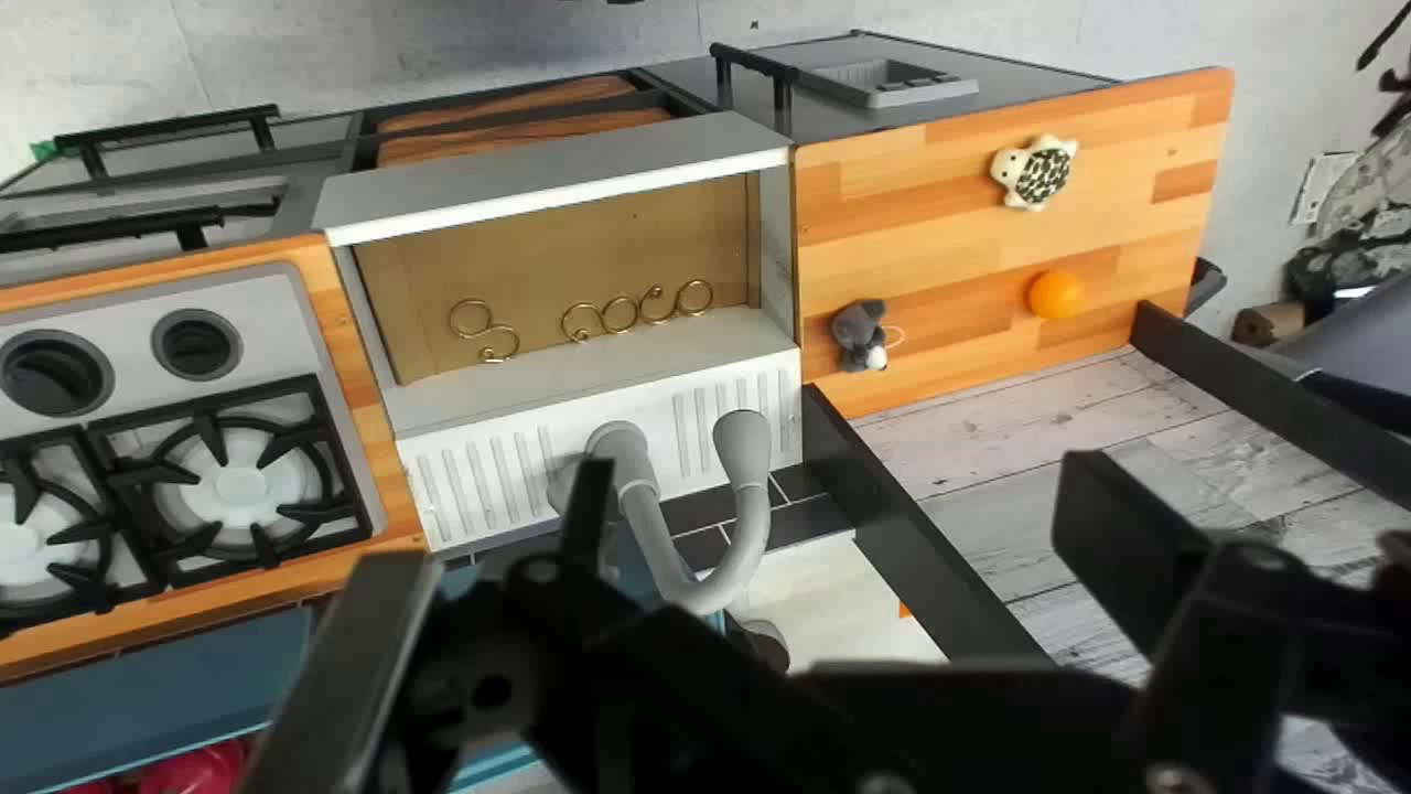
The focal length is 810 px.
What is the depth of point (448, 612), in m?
0.11
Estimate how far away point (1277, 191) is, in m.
1.61
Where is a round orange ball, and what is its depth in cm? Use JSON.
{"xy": [1056, 293], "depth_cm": 70.2}
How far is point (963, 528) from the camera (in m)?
0.60
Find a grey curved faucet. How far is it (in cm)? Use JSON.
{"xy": [753, 515], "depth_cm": 48.3}
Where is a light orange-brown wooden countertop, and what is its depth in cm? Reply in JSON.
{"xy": [916, 233], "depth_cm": 64.1}
